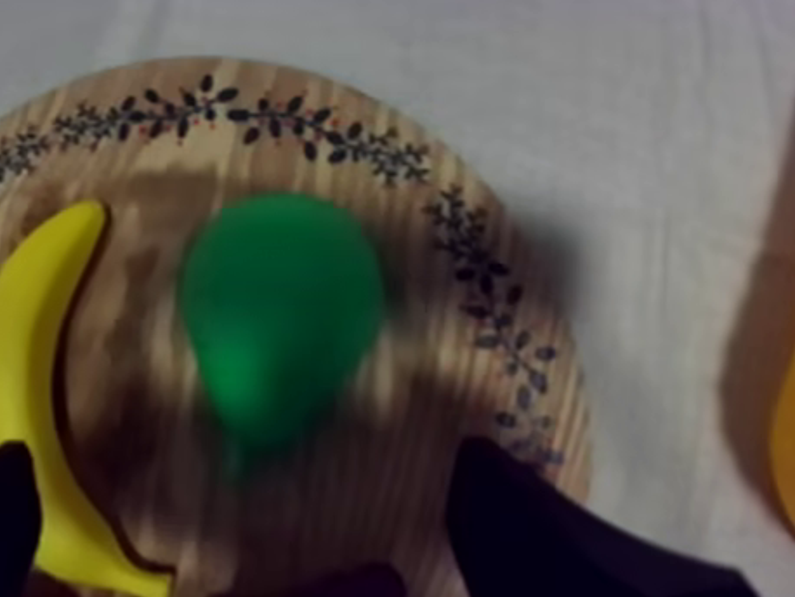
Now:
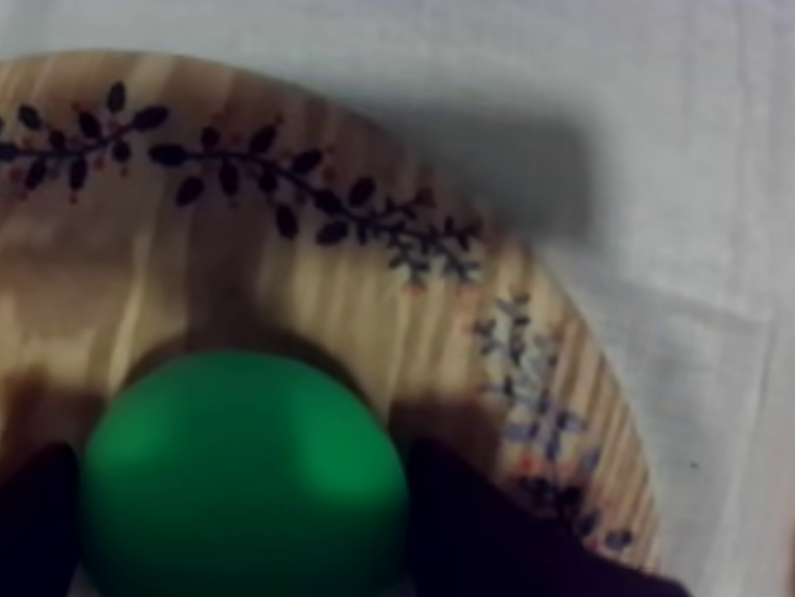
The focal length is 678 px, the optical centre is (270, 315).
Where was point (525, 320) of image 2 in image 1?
[460, 203]
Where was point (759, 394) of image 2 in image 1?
[660, 270]
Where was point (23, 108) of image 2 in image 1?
[147, 90]
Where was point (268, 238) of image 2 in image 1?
[298, 161]
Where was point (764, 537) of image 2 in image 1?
[683, 382]
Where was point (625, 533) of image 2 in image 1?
[549, 348]
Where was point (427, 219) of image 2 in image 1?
[395, 145]
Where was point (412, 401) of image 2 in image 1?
[391, 257]
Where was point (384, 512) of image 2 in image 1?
[358, 272]
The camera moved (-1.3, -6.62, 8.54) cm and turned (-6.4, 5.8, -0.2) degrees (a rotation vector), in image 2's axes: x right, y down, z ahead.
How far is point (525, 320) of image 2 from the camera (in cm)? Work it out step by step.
In image 1: (460, 203)
Lens distortion: too large to triangulate
Estimated depth ≈ 14.5 cm
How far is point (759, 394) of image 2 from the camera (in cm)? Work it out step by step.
In image 1: (660, 270)
Lens distortion: too large to triangulate
Estimated depth ≈ 15.6 cm
